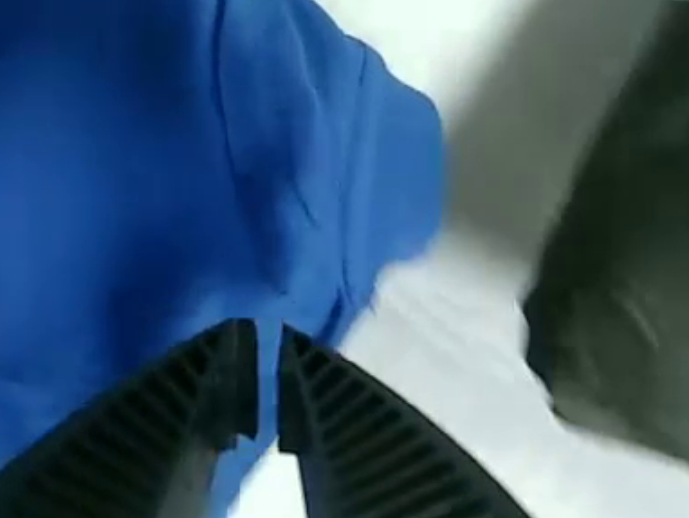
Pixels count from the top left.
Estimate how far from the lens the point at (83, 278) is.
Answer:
Somewhere near 19.3 centimeters.
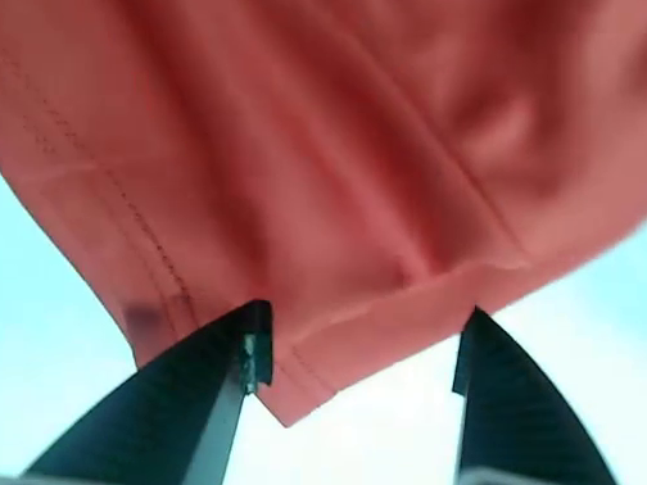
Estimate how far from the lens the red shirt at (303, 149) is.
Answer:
Somewhere near 13.0 centimeters.
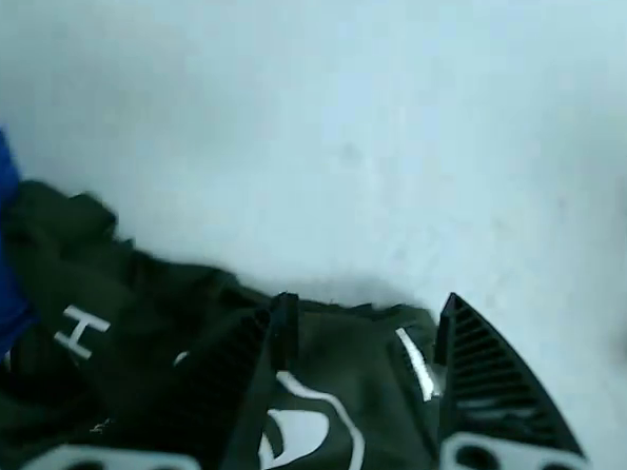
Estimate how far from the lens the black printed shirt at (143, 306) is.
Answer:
Somewhere near 23.1 centimeters.
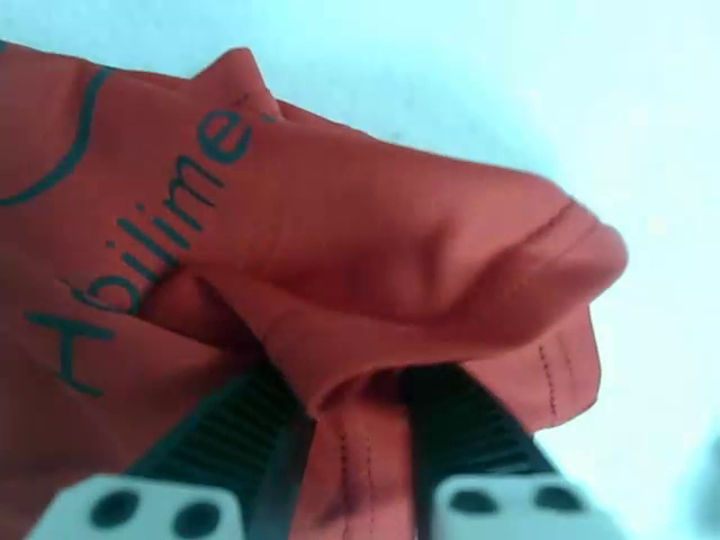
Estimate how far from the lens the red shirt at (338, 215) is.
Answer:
Somewhere near 12.2 centimeters.
